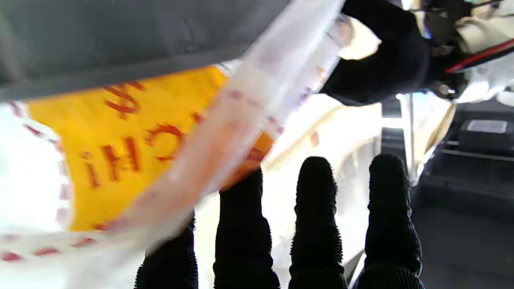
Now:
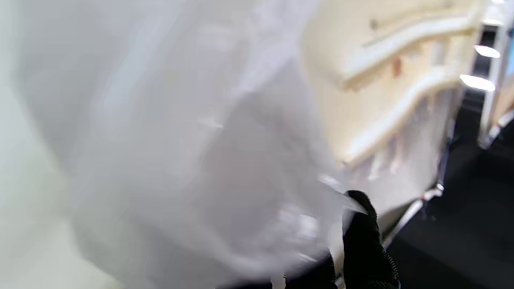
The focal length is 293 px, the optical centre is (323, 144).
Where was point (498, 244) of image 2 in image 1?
[455, 271]
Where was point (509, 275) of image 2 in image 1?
out of view
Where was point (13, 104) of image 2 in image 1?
out of view
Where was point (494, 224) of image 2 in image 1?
[447, 251]
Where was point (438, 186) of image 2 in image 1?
hidden
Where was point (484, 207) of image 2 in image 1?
[435, 237]
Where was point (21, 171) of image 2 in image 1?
out of view
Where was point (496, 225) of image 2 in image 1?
[449, 253]
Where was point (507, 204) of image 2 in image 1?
[454, 230]
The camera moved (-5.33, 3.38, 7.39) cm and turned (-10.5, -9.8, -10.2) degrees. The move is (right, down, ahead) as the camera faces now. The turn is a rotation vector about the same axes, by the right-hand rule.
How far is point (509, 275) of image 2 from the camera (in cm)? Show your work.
Same point in image 1: out of view, so can't triangulate
Depth by eye ~ 221.5 cm
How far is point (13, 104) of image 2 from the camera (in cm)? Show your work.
Same point in image 1: out of view, so can't triangulate
Depth by eye ~ 26.2 cm
